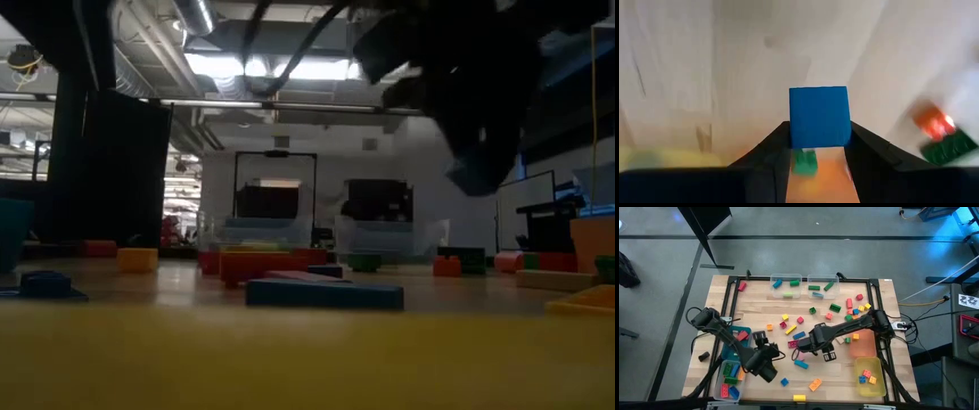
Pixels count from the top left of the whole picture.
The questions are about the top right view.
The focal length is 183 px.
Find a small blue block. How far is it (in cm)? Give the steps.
Position in the image: (820, 117)
Opposite edges: (790, 118), (850, 115)
Span in pixels = √((850 − 790)² + (118 − 115)²) = 60 px
Actual span ≈ 2.9 cm
Distance from the camera = focal length × actual span ÷ span in pixels = 183 × 2.9 ÷ 60 = 8.8 cm
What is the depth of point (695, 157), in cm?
25.0
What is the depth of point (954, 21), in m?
0.169
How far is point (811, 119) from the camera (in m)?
0.086
